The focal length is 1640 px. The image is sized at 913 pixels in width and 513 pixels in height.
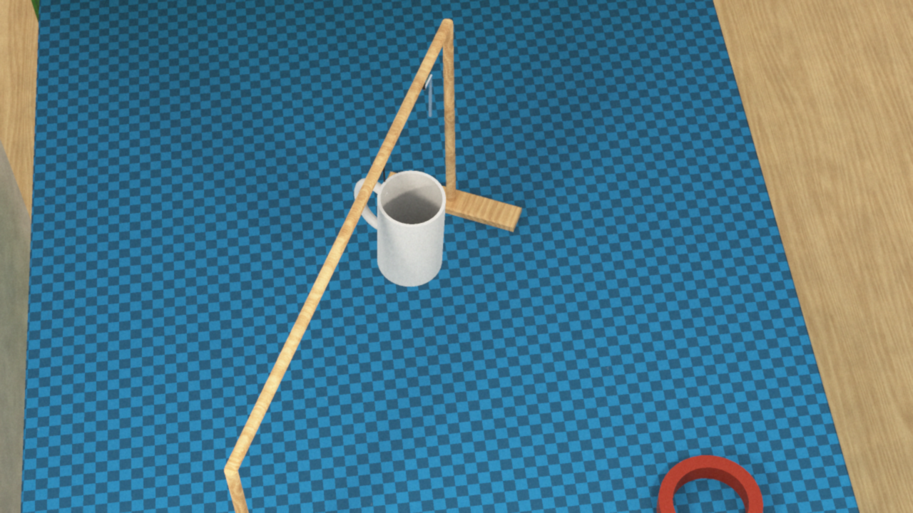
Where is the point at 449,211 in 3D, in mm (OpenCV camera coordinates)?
(-9, -51, 1870)

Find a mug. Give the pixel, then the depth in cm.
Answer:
[404, 242], 156.5 cm

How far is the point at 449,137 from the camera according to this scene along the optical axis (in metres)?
1.775

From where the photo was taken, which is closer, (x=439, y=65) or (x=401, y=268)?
(x=401, y=268)

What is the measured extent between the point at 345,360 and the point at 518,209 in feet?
0.887

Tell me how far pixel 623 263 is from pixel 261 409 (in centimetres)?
58.7

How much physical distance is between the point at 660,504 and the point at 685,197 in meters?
0.406

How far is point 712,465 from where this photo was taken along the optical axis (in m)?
1.661

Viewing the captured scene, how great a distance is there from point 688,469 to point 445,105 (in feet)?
1.496

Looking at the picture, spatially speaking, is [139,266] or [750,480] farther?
[139,266]

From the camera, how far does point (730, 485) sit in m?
1.672

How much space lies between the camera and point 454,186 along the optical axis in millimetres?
1848

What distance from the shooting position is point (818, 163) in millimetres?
2801

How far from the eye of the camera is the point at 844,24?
2983 mm

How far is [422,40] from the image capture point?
202.8cm

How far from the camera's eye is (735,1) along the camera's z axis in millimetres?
3019

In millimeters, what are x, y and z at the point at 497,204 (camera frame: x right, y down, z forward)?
(47, -60, 1867)

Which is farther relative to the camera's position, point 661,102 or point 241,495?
point 661,102
